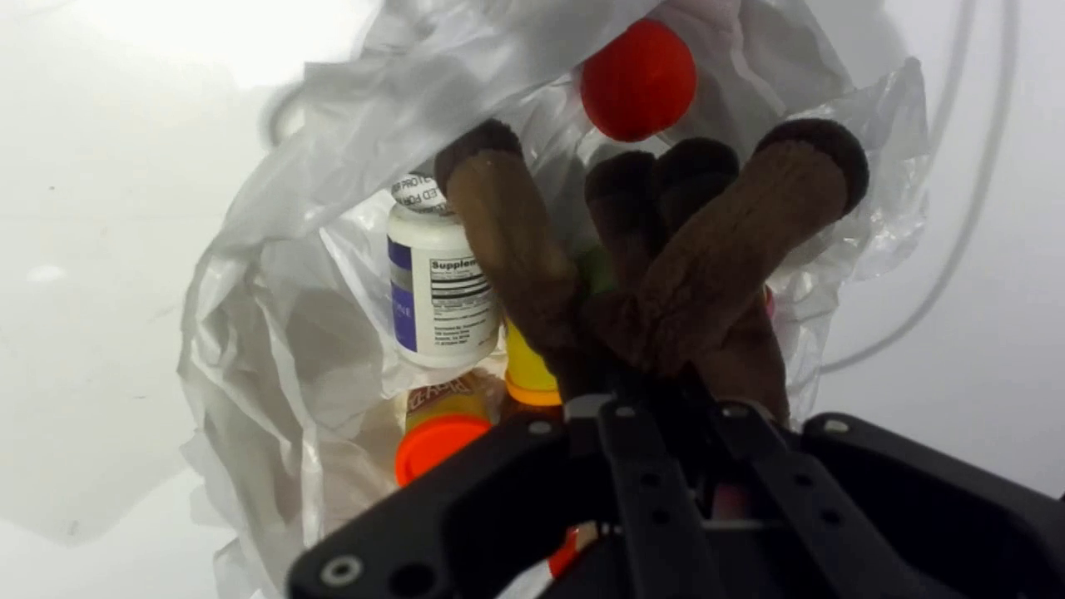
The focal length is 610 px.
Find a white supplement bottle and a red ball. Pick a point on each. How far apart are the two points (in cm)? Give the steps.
White supplement bottle: pixel (449, 300), depth ≈ 24.5 cm
Red ball: pixel (640, 80), depth ≈ 22.3 cm
Offset in the image plane ≈ 10.9 cm
Depth offset = 24.5 - 22.3 = 2.2 cm
Total distance = sqrt(offset in the image plane^2 + depth offset^2) = sqrt(10.9^2 + 2.2^2) = 11.1 cm
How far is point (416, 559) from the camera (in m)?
0.087
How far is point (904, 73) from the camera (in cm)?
24.0
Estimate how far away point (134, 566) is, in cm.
34.2
